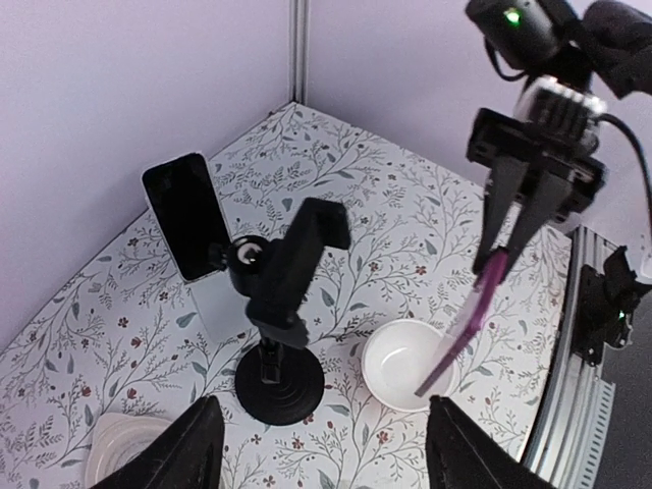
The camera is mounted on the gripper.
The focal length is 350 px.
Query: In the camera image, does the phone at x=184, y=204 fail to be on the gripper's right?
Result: Yes
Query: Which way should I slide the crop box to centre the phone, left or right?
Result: Left
